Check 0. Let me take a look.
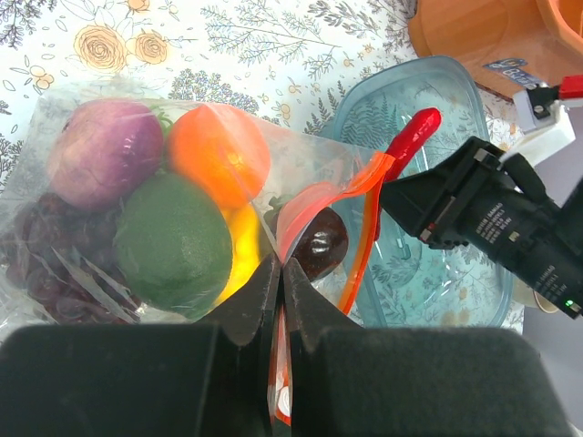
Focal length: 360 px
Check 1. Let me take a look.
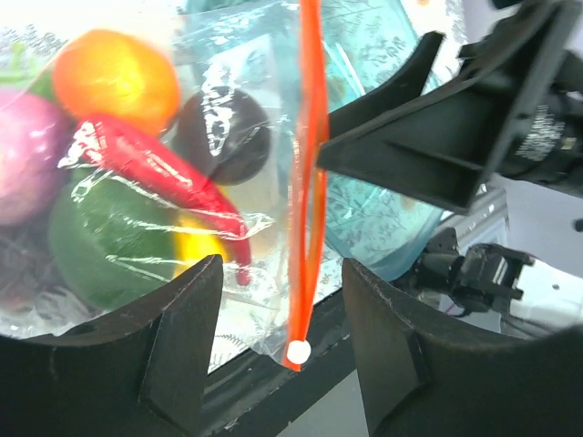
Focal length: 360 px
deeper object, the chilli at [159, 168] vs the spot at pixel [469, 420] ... The chilli at [159, 168].
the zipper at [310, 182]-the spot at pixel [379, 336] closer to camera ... The spot at pixel [379, 336].
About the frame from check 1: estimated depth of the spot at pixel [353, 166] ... 185 millimeters.
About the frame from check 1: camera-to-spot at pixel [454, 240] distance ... 603 millimeters.
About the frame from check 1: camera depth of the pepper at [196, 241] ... 230 millimeters.
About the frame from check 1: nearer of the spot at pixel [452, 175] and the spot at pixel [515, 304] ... The spot at pixel [452, 175].
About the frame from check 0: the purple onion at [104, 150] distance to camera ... 227 millimeters.
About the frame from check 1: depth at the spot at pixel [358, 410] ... 503 millimeters.
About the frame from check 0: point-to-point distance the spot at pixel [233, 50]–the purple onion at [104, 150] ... 188 millimeters.
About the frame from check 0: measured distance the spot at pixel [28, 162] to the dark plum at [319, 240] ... 225 millimeters.
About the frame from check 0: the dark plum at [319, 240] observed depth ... 255 millimeters.
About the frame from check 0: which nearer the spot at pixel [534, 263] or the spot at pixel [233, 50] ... The spot at pixel [534, 263].
